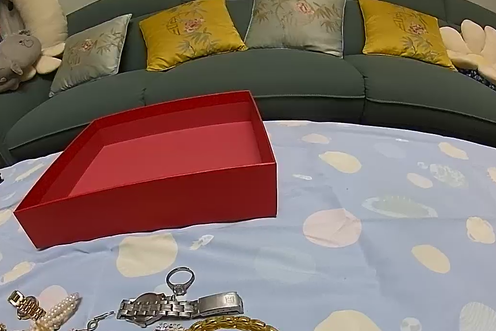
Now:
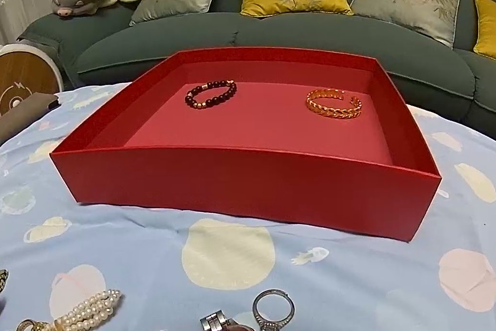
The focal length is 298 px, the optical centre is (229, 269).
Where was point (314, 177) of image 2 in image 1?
[190, 188]
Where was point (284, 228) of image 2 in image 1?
[183, 229]
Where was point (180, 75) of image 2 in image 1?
[100, 138]
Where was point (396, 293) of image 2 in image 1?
[267, 249]
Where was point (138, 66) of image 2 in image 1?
[62, 136]
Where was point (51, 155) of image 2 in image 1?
[15, 213]
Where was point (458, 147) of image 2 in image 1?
[326, 140]
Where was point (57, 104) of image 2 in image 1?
[0, 179]
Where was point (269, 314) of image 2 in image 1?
[177, 282]
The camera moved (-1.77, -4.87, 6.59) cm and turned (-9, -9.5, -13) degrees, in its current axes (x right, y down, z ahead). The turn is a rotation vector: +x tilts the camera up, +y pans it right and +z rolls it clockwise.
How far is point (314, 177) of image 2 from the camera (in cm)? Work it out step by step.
Match in image 1: (190, 188)
Lens distortion: too large to triangulate
Depth ≈ 13.6 cm
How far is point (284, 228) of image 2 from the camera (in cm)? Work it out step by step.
Match in image 1: (183, 229)
Lens distortion: small
With the camera's turn undone = (183, 229) rotated by (9, 9.5, 13) degrees = (248, 177)
Shift in y = 177 - 228 = -51 px
Pixels from centre = 177 - 269 = -92 px
Depth = (focal length * move down - pixels from centre * move ahead) / shift = (298 * (-4.87) - (-92) * 6.59) / (-51) = (-1451.26 - (-606.28)) / (-51) = -844.98 / (-51) = 16.6 cm
